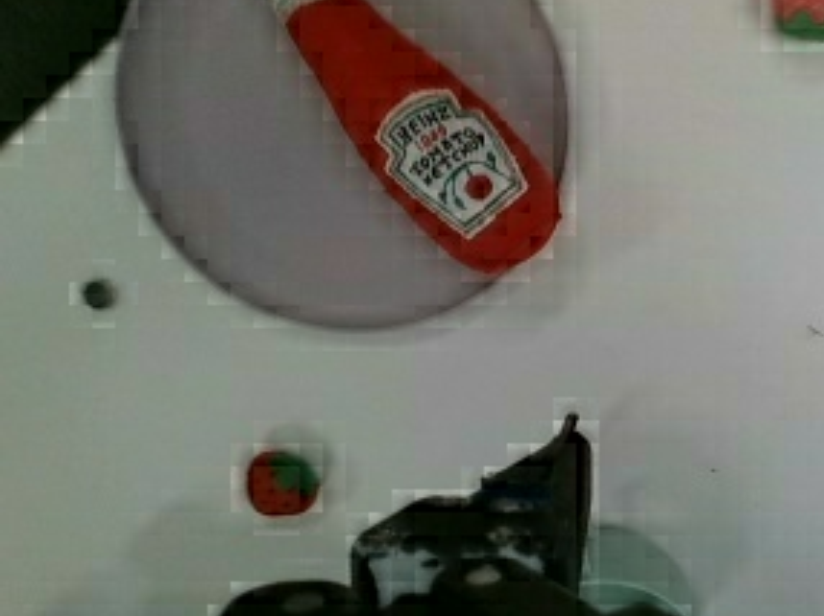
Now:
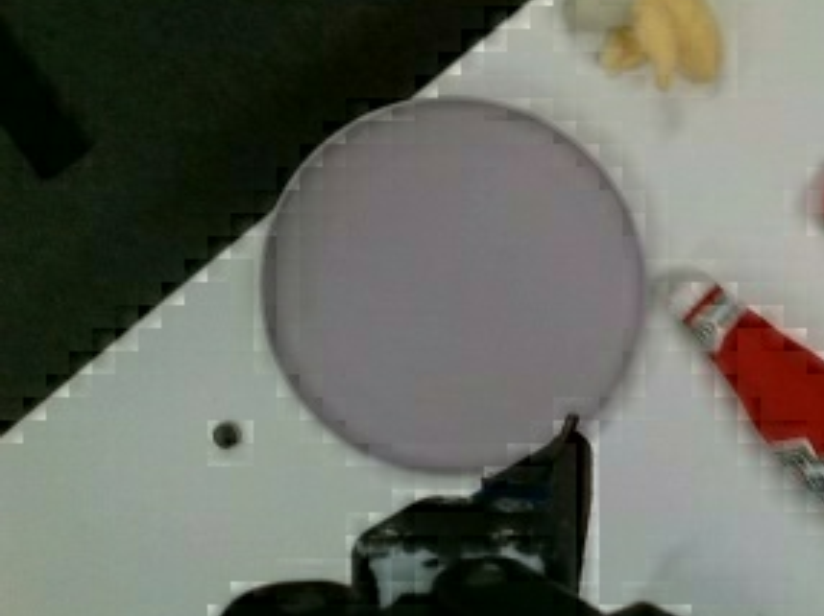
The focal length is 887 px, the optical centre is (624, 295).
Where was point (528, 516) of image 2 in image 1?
on the gripper
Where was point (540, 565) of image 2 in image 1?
on the gripper
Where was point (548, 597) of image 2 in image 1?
on the gripper
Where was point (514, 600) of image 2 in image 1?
on the gripper
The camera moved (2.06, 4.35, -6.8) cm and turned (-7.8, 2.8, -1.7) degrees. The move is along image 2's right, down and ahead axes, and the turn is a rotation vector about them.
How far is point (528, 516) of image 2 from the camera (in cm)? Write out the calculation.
Same point in image 1: it moves with the camera, so can't triangulate
Depth by eye: about 11.8 cm
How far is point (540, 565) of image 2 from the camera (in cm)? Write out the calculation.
Same point in image 1: it moves with the camera, so can't triangulate
Depth by eye: about 10.9 cm
